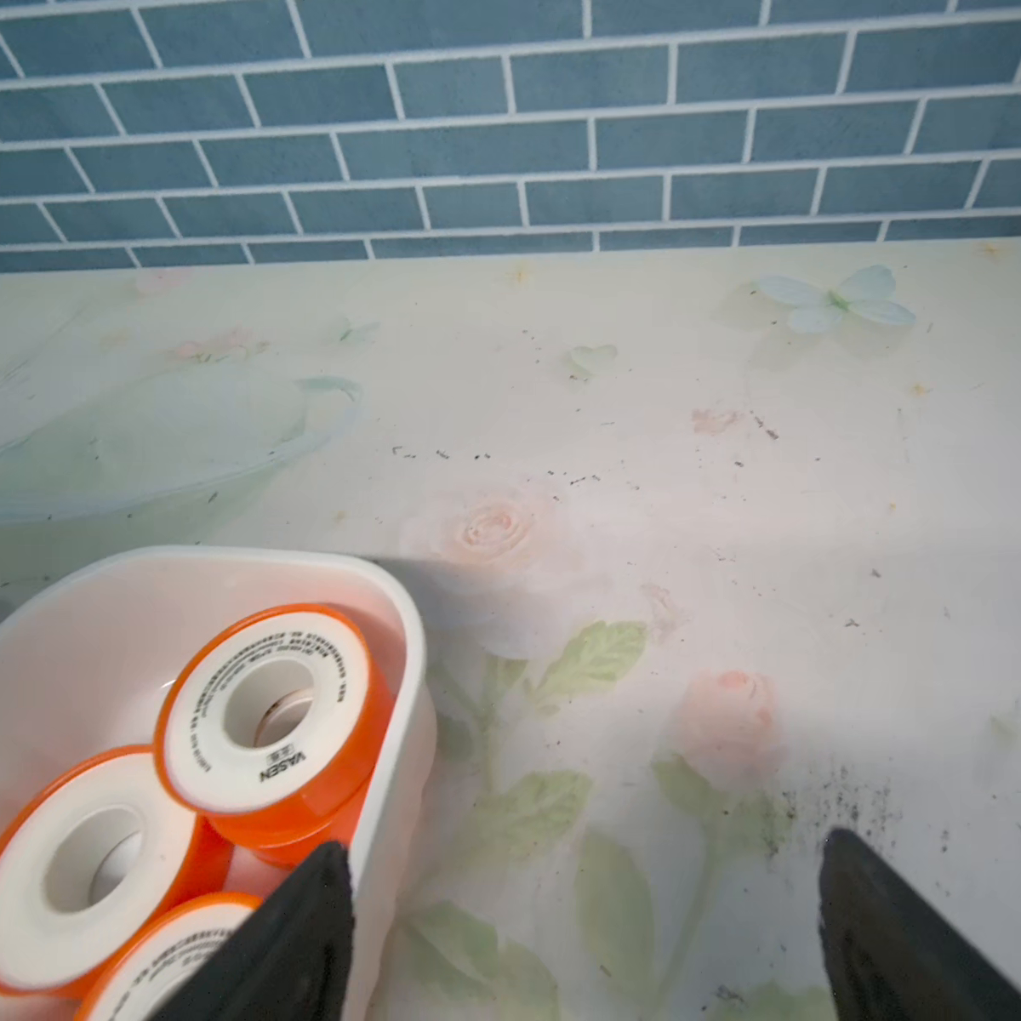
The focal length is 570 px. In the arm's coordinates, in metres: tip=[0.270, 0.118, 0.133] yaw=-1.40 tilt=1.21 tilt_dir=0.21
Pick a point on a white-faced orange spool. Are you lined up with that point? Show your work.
White-faced orange spool: pixel (276, 710)
Spot straight below the gripper: (607, 975)
Offset right in the picture ≈ -0.121 m
Offset up in the picture ≈ 0.073 m
Picture right, in the arm's axes = (cos(yaw), sin(yaw)) = (cos(-1.40), sin(-1.40)) = (0.170, -0.985)
Picture up, in the arm's axes = (-sin(yaw), cos(yaw)) = (0.985, 0.170)
Move = offset right × picture right + offset up × picture up = -0.121 × (0.170, -0.985) + 0.073 × (0.985, 0.170) = (0.051, 0.132) m
Target = tip + move = (0.270, 0.118) + (0.051, 0.132) = (0.321, 0.250) m
Length of the move = √(0.051² + 0.132²) = 0.142 m
Lined up (within 0.02 m)? 0.142 ≥ 0.02, so no
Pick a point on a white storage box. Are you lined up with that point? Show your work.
White storage box: pixel (54, 693)
Spot straight below the gripper: (607, 975)
Offset right in the picture ≈ -0.214 m
Offset up in the picture ≈ 0.081 m
Picture right, in the arm's axes = (cos(yaw), sin(yaw)) = (cos(-1.40), sin(-1.40)) = (0.170, -0.985)
Picture up, in the arm's axes = (-sin(yaw), cos(yaw)) = (0.985, 0.170)
Move = offset right × picture right + offset up × picture up = -0.214 × (0.170, -0.985) + 0.081 × (0.985, 0.170) = (0.043, 0.225) m
Target = tip + move = (0.270, 0.118) + (0.043, 0.225) = (0.313, 0.343) m
Length of the move = √(0.043² + 0.225²) = 0.229 m
Lined up (within 0.02 m)? 0.229 ≥ 0.02, so no
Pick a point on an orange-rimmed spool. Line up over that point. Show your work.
Orange-rimmed spool: pixel (105, 852)
Spot straight below the gripper: (607, 975)
Offset right in the picture ≈ -0.182 m
Offset up in the picture ≈ 0.032 m
Picture right, in the arm's axes = (cos(yaw), sin(yaw)) = (cos(-1.40), sin(-1.40)) = (0.170, -0.985)
Picture up, in the arm's axes = (-sin(yaw), cos(yaw)) = (0.985, 0.170)
Move = offset right × picture right + offset up × picture up = -0.182 × (0.170, -0.985) + 0.032 × (0.985, 0.170) = (0.001, 0.185) m
Target = tip + move = (0.270, 0.118) + (0.001, 0.185) = (0.271, 0.303) m
Length of the move = √(0.001² + 0.185²) = 0.185 m
Lined up before moving (within 0.02 m)? 0.185 ≥ 0.02, so no
